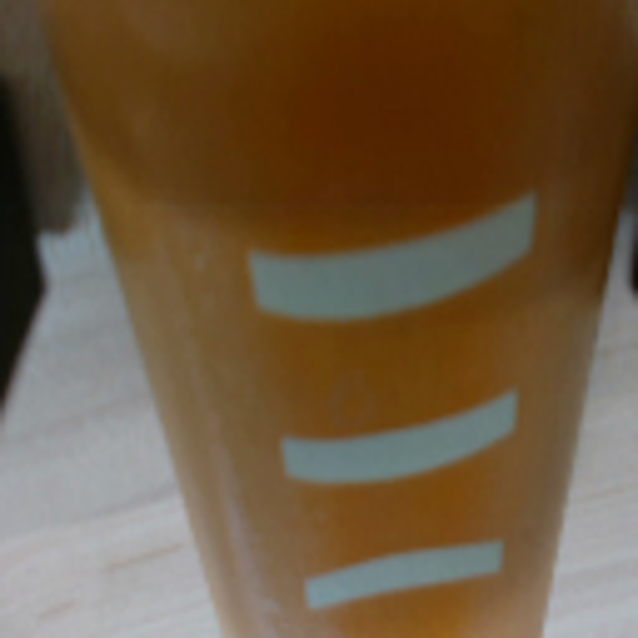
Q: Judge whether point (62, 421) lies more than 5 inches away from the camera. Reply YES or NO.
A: NO
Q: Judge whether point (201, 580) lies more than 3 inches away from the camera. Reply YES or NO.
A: YES
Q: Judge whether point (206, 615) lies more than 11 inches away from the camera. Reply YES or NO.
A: NO
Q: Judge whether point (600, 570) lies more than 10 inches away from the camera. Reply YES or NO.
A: NO
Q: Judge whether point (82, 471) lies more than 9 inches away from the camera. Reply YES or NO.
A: NO
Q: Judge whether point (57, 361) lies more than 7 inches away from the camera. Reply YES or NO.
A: NO
